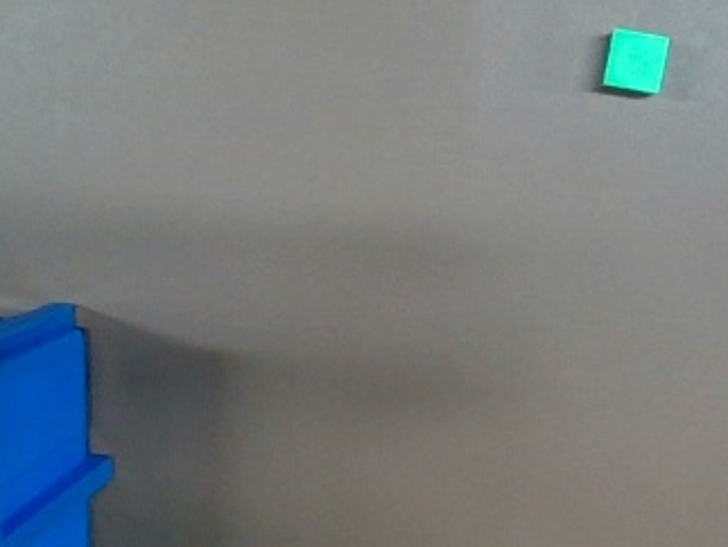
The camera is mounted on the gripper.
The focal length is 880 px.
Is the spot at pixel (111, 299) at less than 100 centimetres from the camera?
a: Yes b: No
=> a
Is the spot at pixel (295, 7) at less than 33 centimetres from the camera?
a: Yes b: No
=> b
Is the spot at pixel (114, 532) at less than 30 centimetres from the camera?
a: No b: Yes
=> a
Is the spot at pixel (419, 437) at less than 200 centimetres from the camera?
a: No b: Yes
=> b
